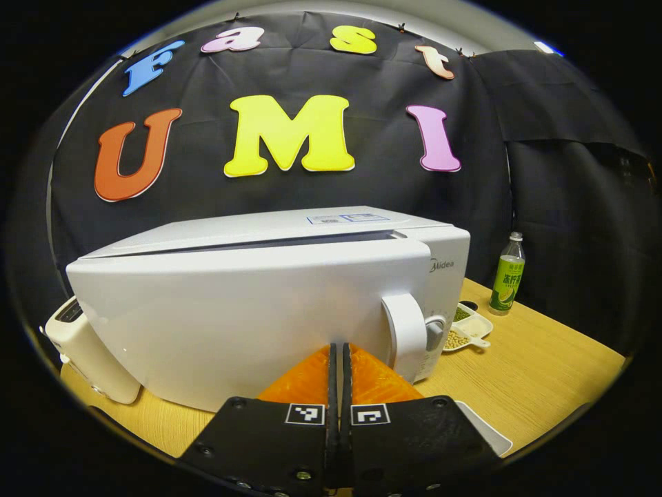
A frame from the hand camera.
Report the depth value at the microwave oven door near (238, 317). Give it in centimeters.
About 11.7 cm
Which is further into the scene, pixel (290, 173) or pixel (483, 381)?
Pixel (290, 173)
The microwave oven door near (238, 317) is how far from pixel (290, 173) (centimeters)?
About 50.2 cm
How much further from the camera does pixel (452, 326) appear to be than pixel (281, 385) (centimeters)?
About 26.1 cm
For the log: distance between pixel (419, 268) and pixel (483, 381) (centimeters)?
About 27.2 cm
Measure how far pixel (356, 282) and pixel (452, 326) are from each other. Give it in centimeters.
About 34.0 cm
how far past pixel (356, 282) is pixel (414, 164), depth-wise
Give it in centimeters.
About 48.0 cm
